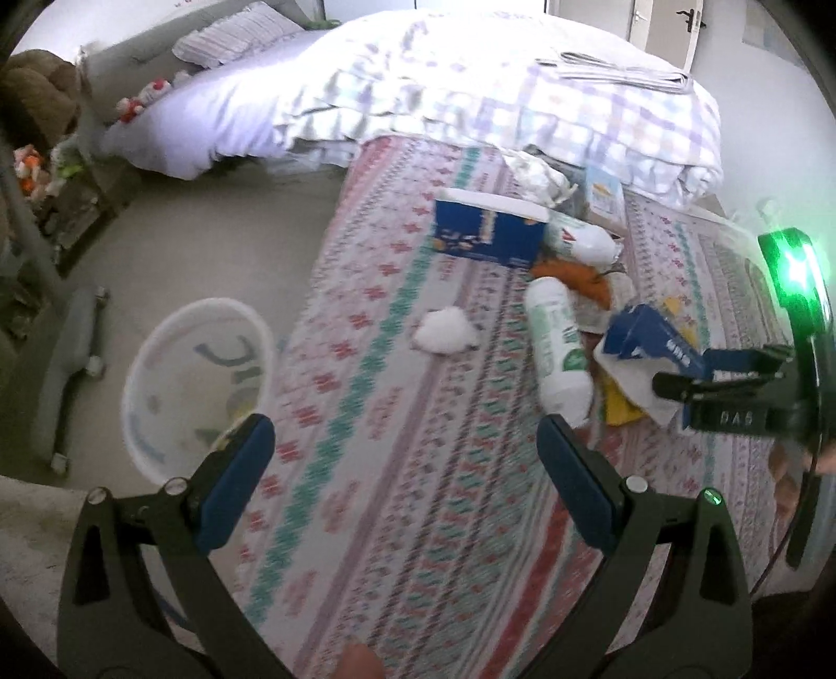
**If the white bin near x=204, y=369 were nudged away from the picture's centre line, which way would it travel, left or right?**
Left.

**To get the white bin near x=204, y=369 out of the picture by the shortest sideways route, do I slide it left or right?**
Left.

